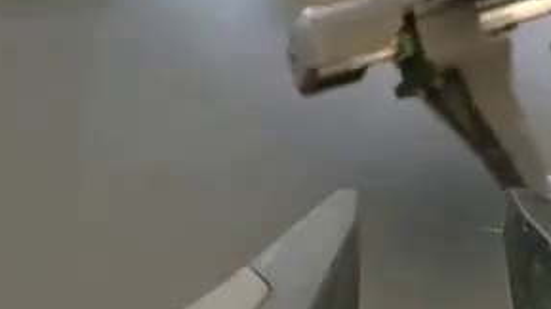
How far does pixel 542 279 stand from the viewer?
0.267ft

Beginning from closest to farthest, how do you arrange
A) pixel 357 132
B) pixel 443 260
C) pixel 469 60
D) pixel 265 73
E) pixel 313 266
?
pixel 313 266, pixel 469 60, pixel 443 260, pixel 357 132, pixel 265 73

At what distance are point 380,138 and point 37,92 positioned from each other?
168mm

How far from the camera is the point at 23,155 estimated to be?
0.286 meters

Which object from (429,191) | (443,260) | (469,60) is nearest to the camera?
(469,60)

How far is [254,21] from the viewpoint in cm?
35.6

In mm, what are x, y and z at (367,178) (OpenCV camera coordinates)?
(41, 10, 272)

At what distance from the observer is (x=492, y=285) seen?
0.766ft

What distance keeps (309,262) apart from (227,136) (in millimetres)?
217

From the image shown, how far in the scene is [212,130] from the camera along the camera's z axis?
295 mm

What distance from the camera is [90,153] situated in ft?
0.939

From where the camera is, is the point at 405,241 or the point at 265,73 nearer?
the point at 405,241

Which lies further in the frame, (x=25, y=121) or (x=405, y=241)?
(x=25, y=121)

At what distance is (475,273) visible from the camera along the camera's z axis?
23.7 centimetres

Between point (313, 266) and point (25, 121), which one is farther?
point (25, 121)

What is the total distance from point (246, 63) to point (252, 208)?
3.81 inches

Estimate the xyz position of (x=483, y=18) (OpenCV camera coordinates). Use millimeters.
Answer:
(68, -45, 194)

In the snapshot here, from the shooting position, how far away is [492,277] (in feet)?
0.772

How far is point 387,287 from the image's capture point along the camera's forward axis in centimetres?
23.5

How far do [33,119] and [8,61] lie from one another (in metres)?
0.050

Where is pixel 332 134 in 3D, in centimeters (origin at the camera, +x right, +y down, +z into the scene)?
(2.8, -1.0, 29.2)

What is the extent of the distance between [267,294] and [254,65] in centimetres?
26.6
